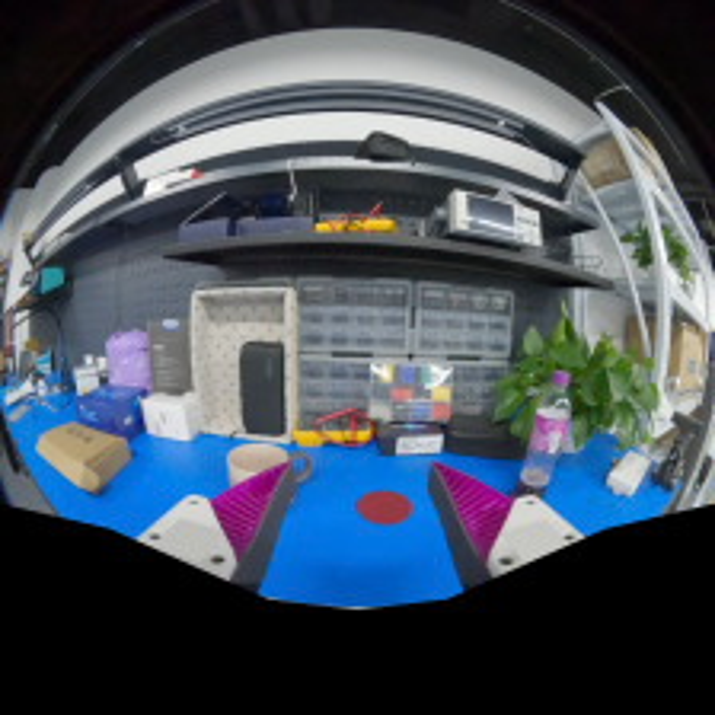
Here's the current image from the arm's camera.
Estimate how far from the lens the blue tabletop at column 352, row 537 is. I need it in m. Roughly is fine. 0.33 metres.
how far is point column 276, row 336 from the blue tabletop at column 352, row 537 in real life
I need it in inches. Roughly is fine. 19 inches.
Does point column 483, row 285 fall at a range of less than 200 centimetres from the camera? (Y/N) Y.
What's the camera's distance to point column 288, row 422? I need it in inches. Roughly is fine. 24 inches.
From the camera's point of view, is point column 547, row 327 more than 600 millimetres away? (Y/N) Y.
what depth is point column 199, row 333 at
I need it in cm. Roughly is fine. 58 centimetres.
